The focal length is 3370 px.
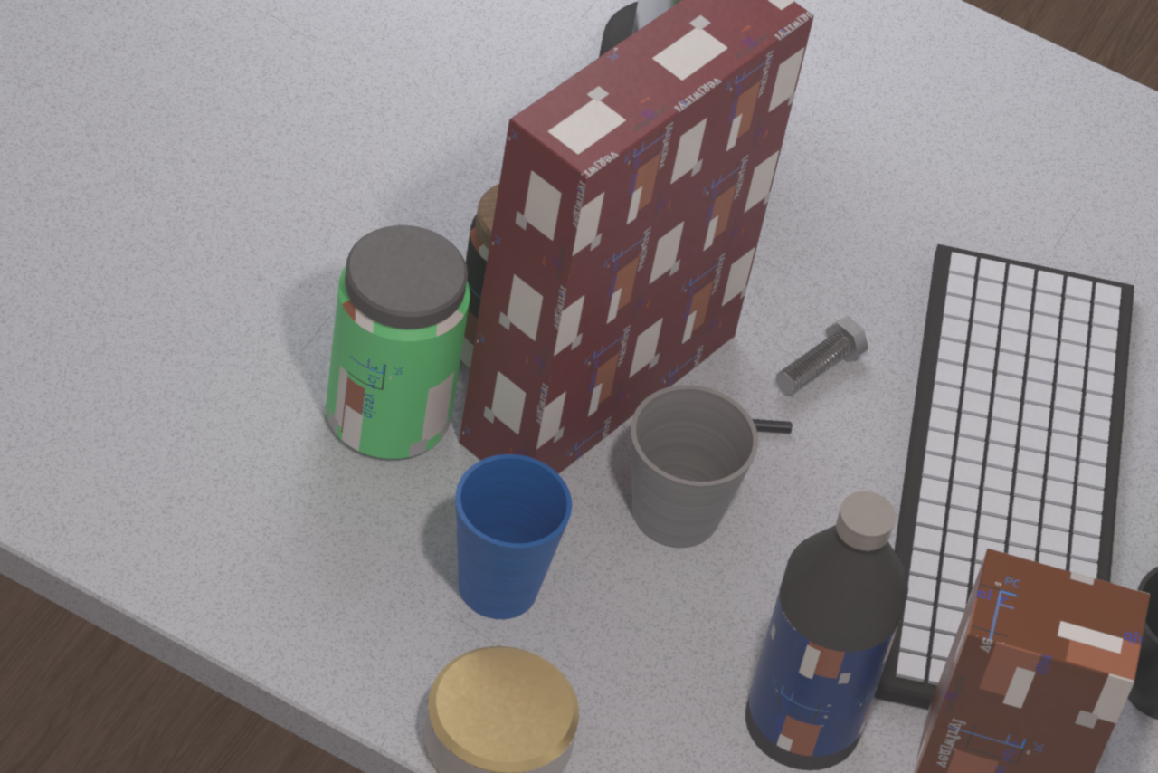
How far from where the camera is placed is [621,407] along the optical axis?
6.713 feet

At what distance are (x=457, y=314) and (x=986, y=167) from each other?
1.527 feet

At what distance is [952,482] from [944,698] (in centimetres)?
24.1

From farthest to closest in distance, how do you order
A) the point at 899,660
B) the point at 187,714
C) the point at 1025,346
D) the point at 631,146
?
the point at 187,714 → the point at 1025,346 → the point at 899,660 → the point at 631,146

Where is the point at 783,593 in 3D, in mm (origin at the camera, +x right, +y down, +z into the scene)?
(111, 113, 1840)

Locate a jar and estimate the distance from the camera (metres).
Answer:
(397, 341), 1.936 metres

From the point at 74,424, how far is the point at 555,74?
438 mm

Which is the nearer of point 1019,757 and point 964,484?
point 1019,757

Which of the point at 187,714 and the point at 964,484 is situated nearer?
the point at 964,484

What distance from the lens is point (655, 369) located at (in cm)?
205.2

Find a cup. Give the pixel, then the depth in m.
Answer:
[688, 462], 2.030 m

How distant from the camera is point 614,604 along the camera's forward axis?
1.978m

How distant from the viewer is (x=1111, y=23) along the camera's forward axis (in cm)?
373.7

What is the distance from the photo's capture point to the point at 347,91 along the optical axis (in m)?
2.217

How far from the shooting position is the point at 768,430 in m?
2.072

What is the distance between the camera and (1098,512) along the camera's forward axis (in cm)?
204.9

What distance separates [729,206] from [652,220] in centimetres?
9.0

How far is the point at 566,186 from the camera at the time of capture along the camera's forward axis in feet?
5.974

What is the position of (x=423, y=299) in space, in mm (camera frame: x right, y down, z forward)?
(-89, -50, 1931)
